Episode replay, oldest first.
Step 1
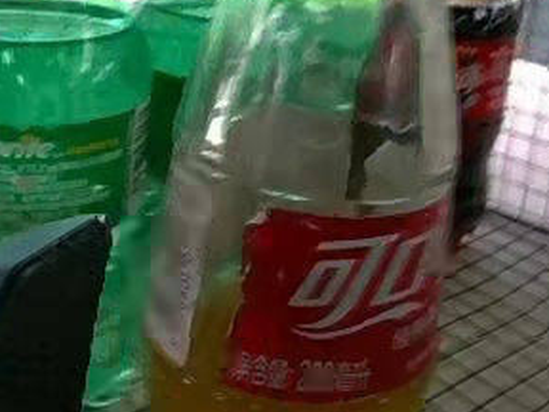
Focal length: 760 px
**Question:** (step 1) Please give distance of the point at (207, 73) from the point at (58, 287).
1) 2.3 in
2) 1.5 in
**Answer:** 1

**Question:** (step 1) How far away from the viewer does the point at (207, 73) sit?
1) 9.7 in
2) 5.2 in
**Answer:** 2

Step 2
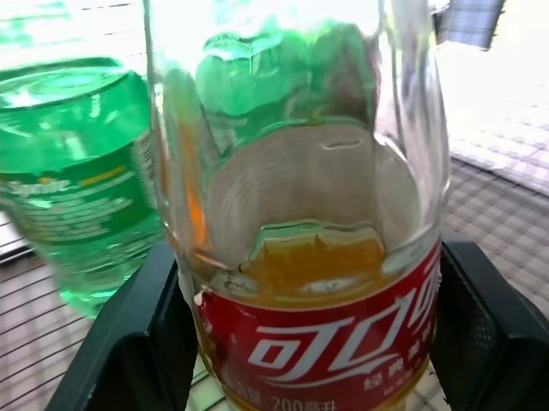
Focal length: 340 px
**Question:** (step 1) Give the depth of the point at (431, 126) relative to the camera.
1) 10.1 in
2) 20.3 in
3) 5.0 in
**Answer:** 3

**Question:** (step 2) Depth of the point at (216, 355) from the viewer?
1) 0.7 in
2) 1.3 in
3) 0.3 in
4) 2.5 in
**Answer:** 4

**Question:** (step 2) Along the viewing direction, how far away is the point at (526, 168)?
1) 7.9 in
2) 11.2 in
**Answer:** 2

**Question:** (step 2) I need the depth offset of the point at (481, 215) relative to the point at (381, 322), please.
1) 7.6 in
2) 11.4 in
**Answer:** 1

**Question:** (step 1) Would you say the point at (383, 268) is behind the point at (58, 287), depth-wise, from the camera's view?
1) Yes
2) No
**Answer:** 1

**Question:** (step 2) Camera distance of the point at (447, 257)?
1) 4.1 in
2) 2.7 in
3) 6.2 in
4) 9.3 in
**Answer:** 2

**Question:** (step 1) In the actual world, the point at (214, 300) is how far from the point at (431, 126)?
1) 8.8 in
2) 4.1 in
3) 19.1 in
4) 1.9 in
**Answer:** 4

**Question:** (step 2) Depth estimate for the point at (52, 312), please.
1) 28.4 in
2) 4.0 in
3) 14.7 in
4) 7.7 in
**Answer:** 4

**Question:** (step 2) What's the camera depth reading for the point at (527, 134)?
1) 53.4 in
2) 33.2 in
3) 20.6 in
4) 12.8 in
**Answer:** 4

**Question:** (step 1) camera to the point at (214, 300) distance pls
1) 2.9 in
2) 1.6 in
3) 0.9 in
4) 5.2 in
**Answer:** 4

